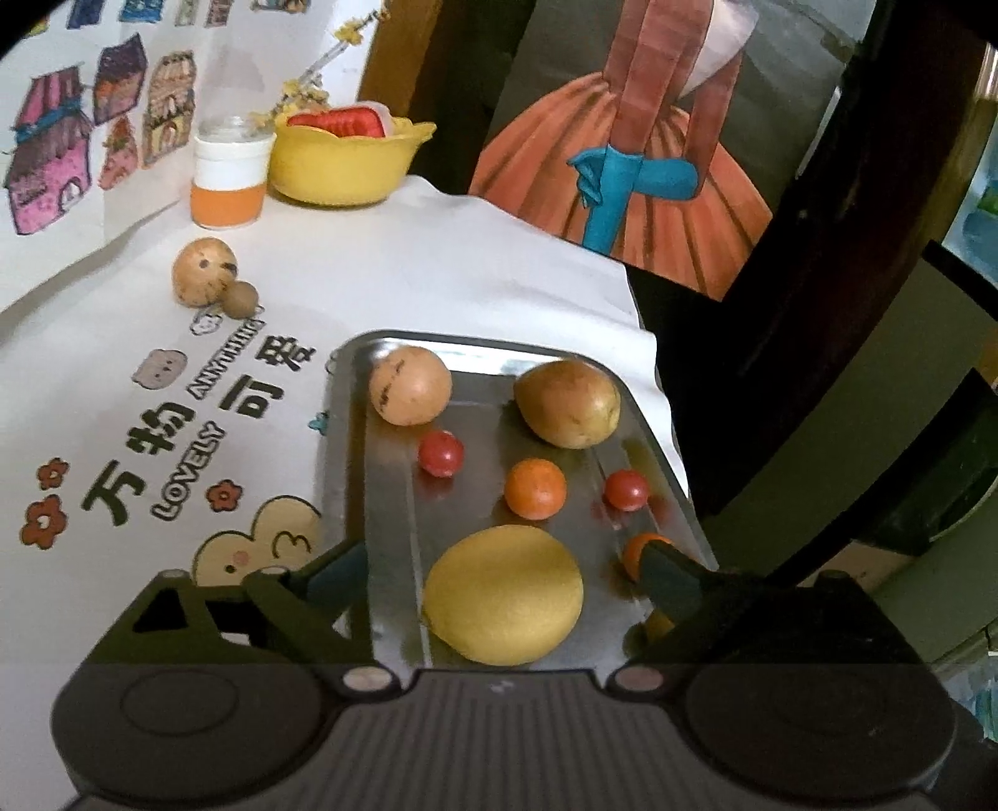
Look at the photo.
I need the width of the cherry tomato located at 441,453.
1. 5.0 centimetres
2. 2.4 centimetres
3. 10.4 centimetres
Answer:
2. 2.4 centimetres
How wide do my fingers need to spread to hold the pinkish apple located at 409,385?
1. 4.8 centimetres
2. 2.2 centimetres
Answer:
1. 4.8 centimetres
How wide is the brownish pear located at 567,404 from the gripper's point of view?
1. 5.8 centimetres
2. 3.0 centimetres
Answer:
1. 5.8 centimetres
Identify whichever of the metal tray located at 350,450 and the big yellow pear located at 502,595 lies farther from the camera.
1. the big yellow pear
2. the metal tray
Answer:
2. the metal tray
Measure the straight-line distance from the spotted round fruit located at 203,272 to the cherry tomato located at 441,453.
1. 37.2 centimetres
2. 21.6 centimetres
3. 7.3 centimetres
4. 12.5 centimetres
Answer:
2. 21.6 centimetres
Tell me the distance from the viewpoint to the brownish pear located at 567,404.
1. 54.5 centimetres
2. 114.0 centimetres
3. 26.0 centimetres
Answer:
3. 26.0 centimetres
